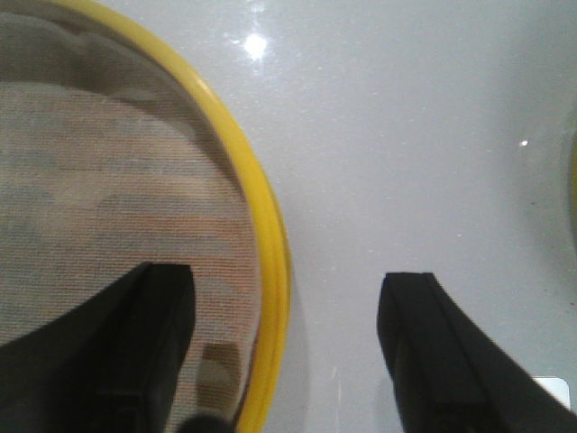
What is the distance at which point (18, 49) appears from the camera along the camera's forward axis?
0.182 metres

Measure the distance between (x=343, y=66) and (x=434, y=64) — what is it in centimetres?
4.3

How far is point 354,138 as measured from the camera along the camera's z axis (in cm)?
20.8

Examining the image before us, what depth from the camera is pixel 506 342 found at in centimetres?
19.3

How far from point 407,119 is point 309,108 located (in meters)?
0.046

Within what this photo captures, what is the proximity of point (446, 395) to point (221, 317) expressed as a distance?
0.364 ft

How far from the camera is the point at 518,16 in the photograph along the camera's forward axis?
215mm

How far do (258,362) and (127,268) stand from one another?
70 millimetres

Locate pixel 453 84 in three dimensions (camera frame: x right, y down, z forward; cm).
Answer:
(7.8, -5.3, 21.1)

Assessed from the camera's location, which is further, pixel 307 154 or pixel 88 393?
pixel 307 154

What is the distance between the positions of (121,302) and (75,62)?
0.131m

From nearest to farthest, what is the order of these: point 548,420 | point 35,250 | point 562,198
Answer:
point 548,420 → point 35,250 → point 562,198

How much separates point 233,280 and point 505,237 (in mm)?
122

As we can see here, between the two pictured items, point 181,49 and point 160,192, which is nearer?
point 160,192

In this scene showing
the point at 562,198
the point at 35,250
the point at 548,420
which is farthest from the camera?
the point at 562,198

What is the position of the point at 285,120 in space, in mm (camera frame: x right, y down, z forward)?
(-2, -36, 211)

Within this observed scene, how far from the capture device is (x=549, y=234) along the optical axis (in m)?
0.199

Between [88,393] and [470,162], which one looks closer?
[88,393]

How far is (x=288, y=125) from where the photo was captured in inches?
8.29

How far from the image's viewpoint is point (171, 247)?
0.175 meters

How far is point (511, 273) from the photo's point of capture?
19.7cm

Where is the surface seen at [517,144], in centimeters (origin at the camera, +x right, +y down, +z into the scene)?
(10.5, -2.4, 20.5)

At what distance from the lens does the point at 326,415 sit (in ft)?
0.623
